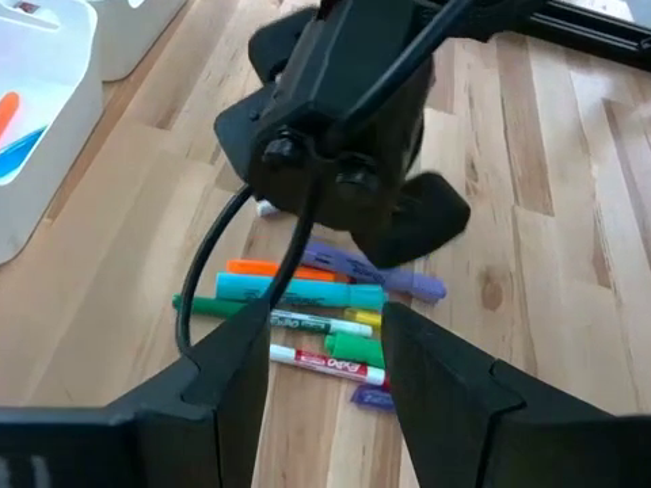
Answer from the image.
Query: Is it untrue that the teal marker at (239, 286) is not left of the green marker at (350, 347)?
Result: Yes.
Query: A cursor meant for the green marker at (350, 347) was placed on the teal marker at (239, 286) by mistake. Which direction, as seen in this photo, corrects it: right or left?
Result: Right.
